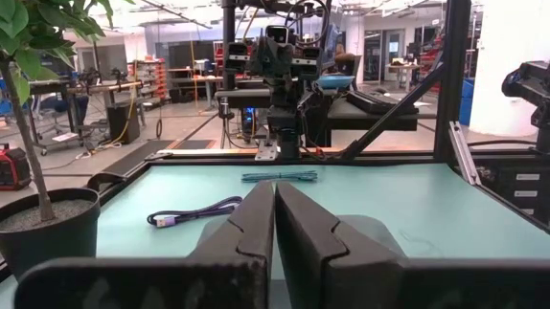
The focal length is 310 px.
Find how much the potted plant is above or below the end effector axis, per the wrist camera. Roughly is fine.
7 cm up.
